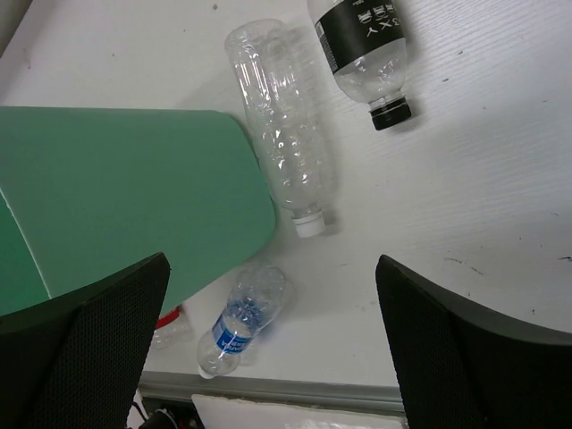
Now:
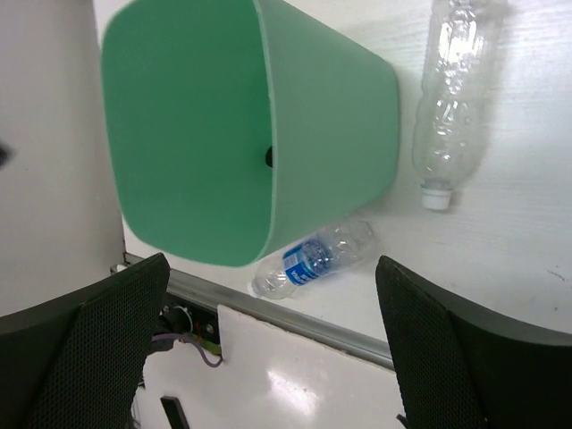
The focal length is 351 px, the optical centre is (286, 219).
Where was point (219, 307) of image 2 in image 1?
[193, 397]
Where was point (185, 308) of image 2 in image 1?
[164, 410]
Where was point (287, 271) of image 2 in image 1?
[218, 343]
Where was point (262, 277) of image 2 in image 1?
[203, 359]
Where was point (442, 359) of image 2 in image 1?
on the gripper
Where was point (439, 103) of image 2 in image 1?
[263, 136]
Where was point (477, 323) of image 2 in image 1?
on the gripper
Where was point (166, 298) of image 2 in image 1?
[148, 403]
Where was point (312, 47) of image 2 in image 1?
[78, 140]
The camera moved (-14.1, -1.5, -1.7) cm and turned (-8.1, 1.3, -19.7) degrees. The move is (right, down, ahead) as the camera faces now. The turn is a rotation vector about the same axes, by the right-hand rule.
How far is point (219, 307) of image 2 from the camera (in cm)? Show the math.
Same point in image 1: (193, 397)
Lens distortion: small
Corrected for the turn = (193, 397) rotated by (8.1, -1.3, 19.7) degrees = (145, 300)
Parallax in x = 145 − 219 = -74 px
Pixels from centre = 145 − 286 = -141 px
Depth = (focal length × move right − pixels from centre × move ahead) / parallax = (351 × (-14.1) − (-141) × (-1.7)) / (-74) = (-4949.1 − 239.7) / (-74) = -5188.8 / (-74) = 70.1 cm
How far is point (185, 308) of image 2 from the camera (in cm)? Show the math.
Same point in image 1: (164, 410)
Lens distortion: small
Corrected for the turn = (164, 410) rotated by (8.1, -1.3, 19.7) degrees = (115, 302)
Parallax in x = 115 − 185 = -70 px
Pixels from centre = 115 − 286 = -171 px
Depth = (focal length × move right − pixels from centre × move ahead) / parallax = (351 × (-14.1) − (-171) × (-1.7)) / (-70) = (-4949.1 − 290.7) / (-70) = -5239.8 / (-70) = 74.9 cm
